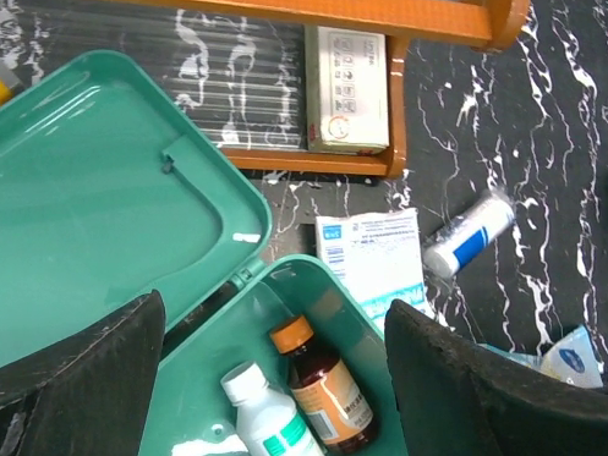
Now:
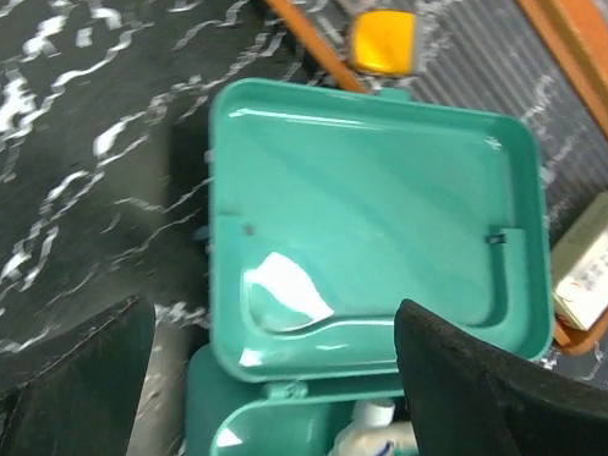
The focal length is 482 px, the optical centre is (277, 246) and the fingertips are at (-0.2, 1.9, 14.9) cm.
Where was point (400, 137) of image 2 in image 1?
[21, 152]
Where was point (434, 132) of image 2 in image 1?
[49, 120]
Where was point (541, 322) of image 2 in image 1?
[255, 200]
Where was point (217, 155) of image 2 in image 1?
out of view
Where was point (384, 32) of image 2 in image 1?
out of view
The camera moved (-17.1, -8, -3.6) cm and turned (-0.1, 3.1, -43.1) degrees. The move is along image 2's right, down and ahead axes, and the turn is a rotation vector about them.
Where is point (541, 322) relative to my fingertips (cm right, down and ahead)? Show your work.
Same point in image 1: (255, 200)
Lens distortion: small
With the camera's turn undone = (255, 200) rotated by (0.1, -3.1, 43.1) degrees = (269, 187)
Parallax in x = 269 − 541 = -272 px
Pixels from centre = 269 − 277 = -8 px
Depth = (focal length × move right − pixels from centre × move ahead) ÷ parallax = (482 × (-17.1) − (-8) × (-3.6)) ÷ (-272) = (-8242.2 − 28.8) ÷ (-272) = -8271 ÷ (-272) = 30.4 cm
Right of the camera ≈ 16.9 cm
Down from the camera ≈ 4.8 cm
From the fingertips = (right, down, depth) − fingertips = (16.9, 4.8, 30.4) − (-0.2, 1.9, 14.9) = (17.1, 2.9, 15.5) cm
If I closed now, would that point be between the fingertips? no
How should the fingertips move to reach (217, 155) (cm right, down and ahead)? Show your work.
Same point in image 1: out of view, so can't triangulate
Depth ≈ 26.4 cm
Right of the camera = (x − centre x) × depth ÷ focal length = (217 − 277) × 26.4 ÷ 482 = -3.3 cm
Down from the camera = (y − centre y) × depth ÷ focal length = (155 − 246) × 26.4 ÷ 482 = -5.0 cm
From the fingertips = (right, down, depth) − fingertips = (-3.3, -5.0, 26.4) − (-0.2, 1.9, 14.9) = (-3.1, -6.9, 11.5) cm
If I closed now, would that point be between the fingertips? no
